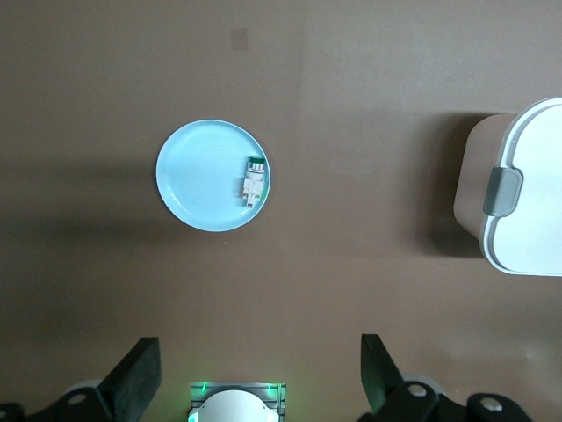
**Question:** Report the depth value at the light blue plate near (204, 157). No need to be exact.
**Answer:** Depth: 22 inches.

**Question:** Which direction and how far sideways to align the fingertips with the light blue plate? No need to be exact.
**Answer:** 5 inches to the left.

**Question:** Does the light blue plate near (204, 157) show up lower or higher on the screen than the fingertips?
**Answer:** In the photo, the light blue plate near (204, 157) appears higher than the fingertips.

